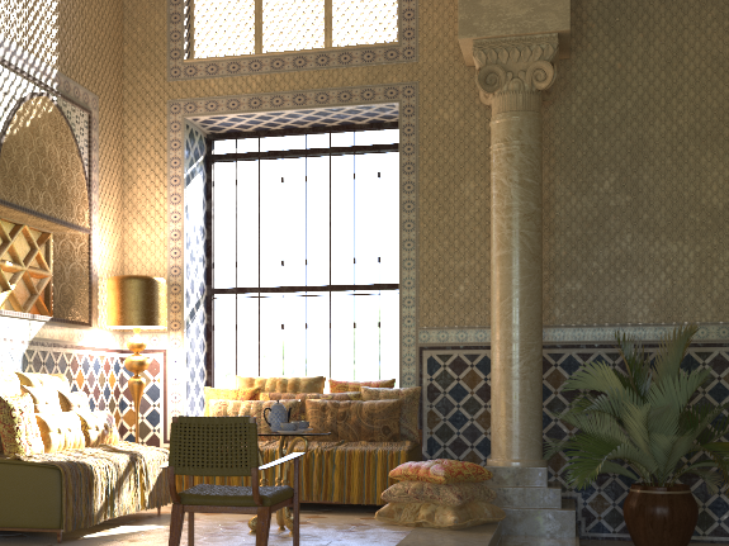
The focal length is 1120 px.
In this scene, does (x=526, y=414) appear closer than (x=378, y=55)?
Yes

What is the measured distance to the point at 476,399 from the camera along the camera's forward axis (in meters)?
13.8

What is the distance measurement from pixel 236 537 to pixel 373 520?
81.1 inches

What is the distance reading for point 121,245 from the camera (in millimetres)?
14704

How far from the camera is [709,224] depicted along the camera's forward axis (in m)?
13.5

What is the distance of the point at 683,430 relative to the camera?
12.1m

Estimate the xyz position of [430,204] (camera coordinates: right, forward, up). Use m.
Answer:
(0.80, 14.13, 0.83)

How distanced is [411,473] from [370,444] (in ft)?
4.83

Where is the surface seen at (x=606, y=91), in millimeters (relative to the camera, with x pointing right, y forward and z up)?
(2826, 13904, 2106)

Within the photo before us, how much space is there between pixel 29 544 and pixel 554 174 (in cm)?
762

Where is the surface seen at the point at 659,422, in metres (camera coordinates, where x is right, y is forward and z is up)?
(2.97, 11.58, -1.52)

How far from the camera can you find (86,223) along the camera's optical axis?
13.6 m

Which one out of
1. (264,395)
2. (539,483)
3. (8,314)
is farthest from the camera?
(264,395)

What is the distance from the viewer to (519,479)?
12.6 metres

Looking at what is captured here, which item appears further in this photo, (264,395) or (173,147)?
(173,147)

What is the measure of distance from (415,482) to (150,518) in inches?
114

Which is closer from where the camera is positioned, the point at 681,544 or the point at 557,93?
the point at 681,544

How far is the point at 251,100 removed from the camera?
14.7m

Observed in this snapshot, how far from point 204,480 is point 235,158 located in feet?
15.9

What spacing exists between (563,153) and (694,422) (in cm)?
363

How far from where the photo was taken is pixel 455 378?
1383 centimetres

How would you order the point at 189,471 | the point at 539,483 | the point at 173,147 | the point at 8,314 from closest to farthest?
the point at 189,471
the point at 8,314
the point at 539,483
the point at 173,147

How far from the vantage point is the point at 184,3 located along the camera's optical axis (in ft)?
49.1
